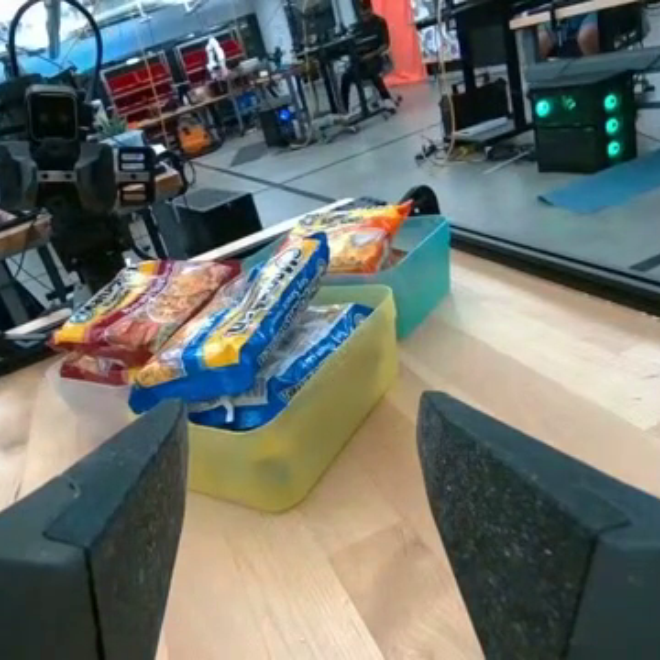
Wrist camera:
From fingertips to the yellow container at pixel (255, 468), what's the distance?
24.5 cm.

